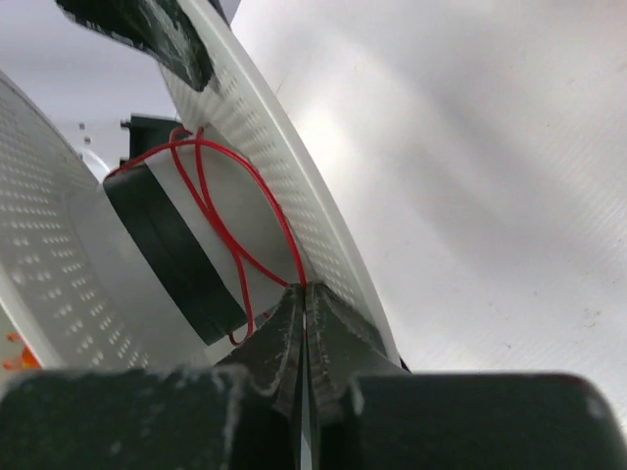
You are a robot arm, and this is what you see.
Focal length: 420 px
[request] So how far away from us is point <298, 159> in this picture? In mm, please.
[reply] ~98 millimeters.
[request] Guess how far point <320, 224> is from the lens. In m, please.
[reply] ~0.105 meters.
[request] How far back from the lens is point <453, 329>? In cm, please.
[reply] ~28.6 centimeters.
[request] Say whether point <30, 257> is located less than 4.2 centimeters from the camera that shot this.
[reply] No.
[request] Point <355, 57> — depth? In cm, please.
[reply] ~40.3 centimeters.
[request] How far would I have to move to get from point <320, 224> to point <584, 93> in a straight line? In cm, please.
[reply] ~22.4 centimeters.
